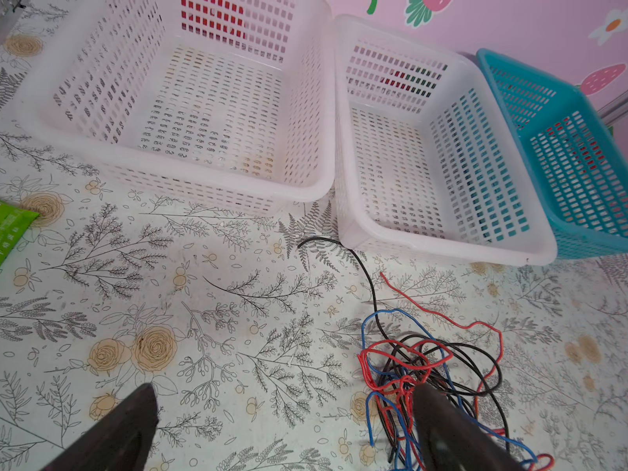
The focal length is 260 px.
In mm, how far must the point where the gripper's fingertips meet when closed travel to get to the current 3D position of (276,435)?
197

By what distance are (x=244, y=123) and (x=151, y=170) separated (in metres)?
0.210

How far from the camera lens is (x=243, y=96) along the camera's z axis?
40.4cm

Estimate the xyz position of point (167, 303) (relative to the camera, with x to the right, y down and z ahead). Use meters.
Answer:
(-0.152, 0.066, 0.254)

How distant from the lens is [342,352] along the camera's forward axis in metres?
0.299

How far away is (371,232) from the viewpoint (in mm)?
250

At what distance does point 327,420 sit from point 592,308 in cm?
50.4

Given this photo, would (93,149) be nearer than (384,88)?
Yes

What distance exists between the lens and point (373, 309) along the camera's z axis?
1.103 ft

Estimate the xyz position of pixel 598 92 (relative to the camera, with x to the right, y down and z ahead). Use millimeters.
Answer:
(626, -296, 673)

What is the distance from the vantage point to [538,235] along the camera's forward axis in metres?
0.342

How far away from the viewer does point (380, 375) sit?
29.8 centimetres

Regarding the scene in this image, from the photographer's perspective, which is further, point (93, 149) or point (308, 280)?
point (308, 280)

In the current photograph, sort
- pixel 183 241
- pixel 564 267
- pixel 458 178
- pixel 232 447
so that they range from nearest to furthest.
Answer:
pixel 232 447 < pixel 183 241 < pixel 458 178 < pixel 564 267

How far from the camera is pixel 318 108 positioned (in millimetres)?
308

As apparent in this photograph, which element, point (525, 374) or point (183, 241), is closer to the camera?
point (183, 241)

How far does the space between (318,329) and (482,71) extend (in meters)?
0.491

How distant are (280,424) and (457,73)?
55.4 cm

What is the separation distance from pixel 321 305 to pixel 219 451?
0.546ft

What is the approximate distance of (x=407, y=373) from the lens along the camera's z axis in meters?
0.299

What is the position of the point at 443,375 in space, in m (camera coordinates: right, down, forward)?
(0.155, 0.159, 0.331)

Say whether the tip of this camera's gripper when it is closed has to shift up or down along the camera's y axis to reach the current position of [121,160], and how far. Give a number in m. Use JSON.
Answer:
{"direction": "up", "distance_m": 0.109}

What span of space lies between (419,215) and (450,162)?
11.3 centimetres

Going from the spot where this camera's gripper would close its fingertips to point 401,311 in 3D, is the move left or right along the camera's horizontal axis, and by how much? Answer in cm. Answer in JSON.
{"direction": "right", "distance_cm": 12.0}

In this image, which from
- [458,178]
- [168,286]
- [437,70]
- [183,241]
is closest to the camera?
[168,286]

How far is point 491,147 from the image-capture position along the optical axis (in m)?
0.420

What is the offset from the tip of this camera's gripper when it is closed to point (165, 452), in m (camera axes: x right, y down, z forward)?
(-0.116, 0.119, 0.115)
